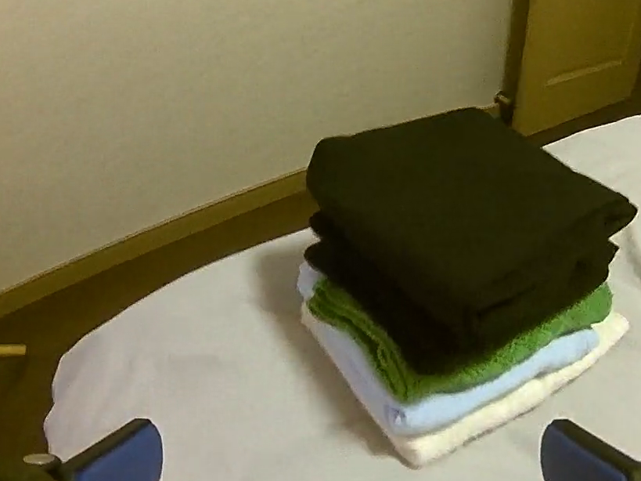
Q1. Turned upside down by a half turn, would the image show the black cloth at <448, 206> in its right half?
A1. no

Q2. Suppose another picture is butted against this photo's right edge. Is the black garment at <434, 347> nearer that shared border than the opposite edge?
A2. yes

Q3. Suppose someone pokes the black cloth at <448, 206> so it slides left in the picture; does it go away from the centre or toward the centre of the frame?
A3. toward the centre

